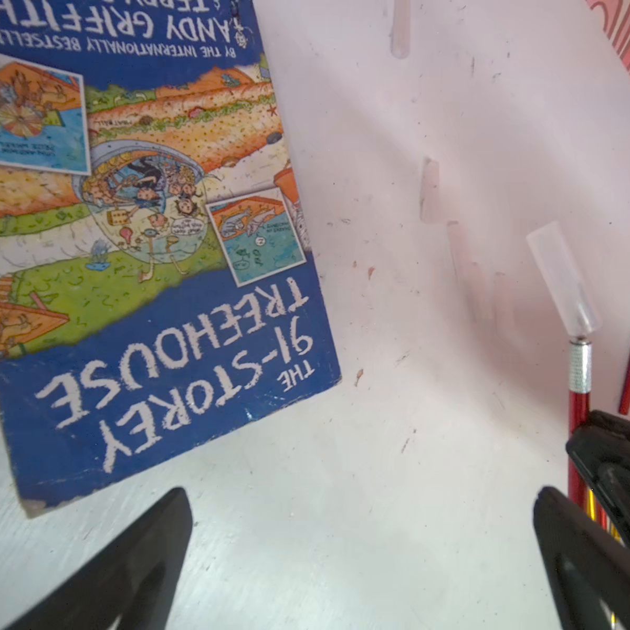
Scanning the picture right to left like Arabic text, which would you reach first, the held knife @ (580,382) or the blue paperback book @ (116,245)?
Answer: the held knife
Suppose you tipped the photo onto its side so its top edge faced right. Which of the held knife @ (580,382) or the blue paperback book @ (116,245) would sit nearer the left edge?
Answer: the held knife
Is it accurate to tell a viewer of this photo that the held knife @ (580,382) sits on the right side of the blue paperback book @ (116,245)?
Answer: yes
